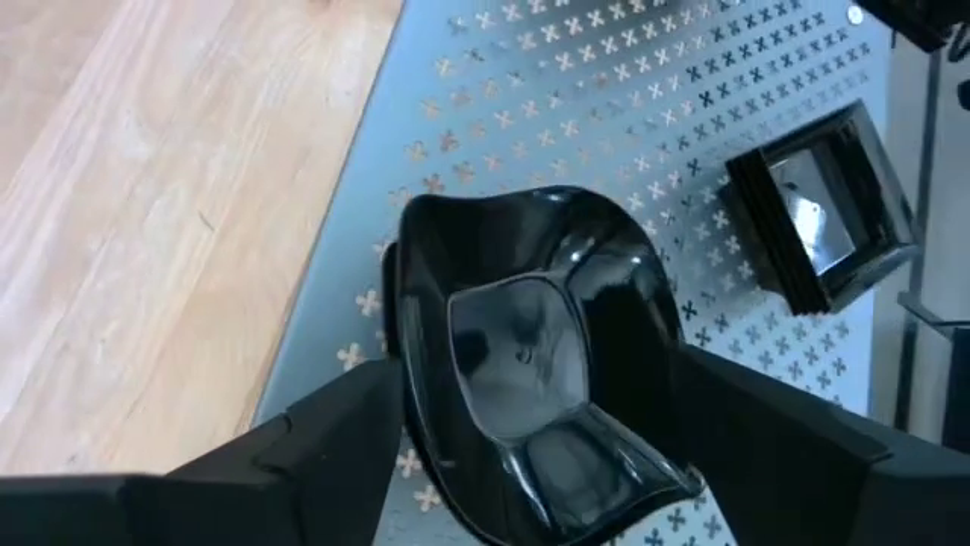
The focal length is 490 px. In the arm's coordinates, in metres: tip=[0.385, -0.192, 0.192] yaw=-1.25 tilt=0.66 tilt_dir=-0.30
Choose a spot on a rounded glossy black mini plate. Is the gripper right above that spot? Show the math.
Rounded glossy black mini plate: pixel (523, 355)
Going straight down, the gripper lands at: (503, 364)
Offset right in the picture: about 0.006 m
Offset up in the picture: about 0.002 m
Picture right, in the arm's axes = (cos(yaw), sin(yaw)) = (cos(-1.25), sin(-1.25)) = (0.315, -0.949)
Picture up, in the arm's axes = (-sin(yaw), cos(yaw)) = (0.949, 0.315)
Move = offset right * picture right + offset up * picture up = 0.006 * (0.315, -0.949) + 0.002 * (0.949, 0.315) = (0.004, -0.005) m
Goal = tip + move = (0.385, -0.192) + (0.004, -0.005) = (0.389, -0.197) m
Length of the move = sqrt(0.004^2 + (-0.005)^2) = 0.006 m
Lined up (within 0.02 m)? 0.006 < 0.02, so yes
